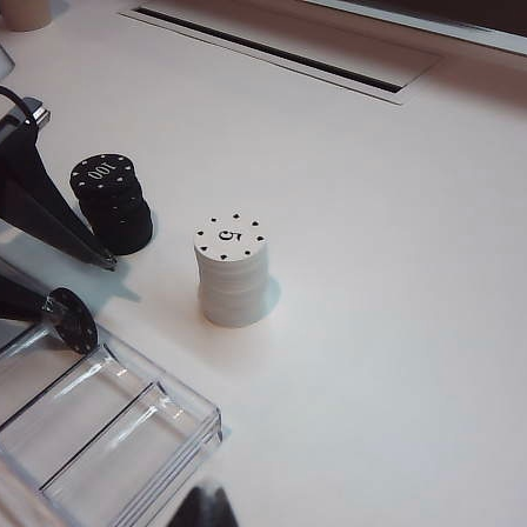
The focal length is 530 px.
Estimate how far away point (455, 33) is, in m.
0.57
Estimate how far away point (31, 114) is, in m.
0.30
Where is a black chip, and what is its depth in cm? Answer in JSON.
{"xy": [73, 321], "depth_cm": 28.2}
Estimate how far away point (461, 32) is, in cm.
57.4
